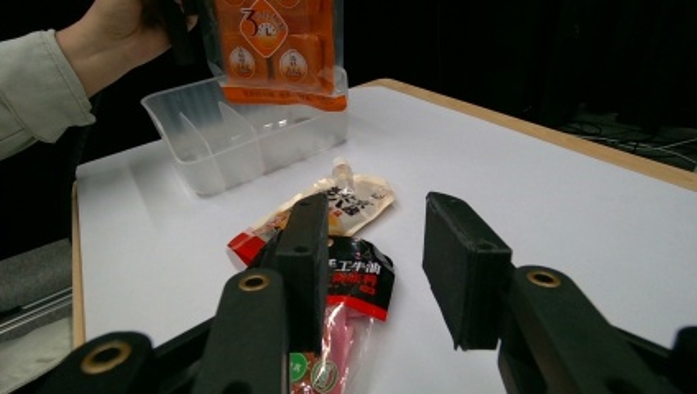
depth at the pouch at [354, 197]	36.8 centimeters
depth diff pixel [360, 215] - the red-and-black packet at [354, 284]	8.2 centimeters
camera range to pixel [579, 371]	4.7 centimeters
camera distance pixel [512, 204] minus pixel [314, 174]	-8.3 centimeters
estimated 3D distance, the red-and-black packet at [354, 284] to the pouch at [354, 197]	12.8 centimeters
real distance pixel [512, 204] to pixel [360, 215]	14.8 centimeters
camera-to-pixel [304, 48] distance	39.8 centimeters
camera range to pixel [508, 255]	7.2 centimeters
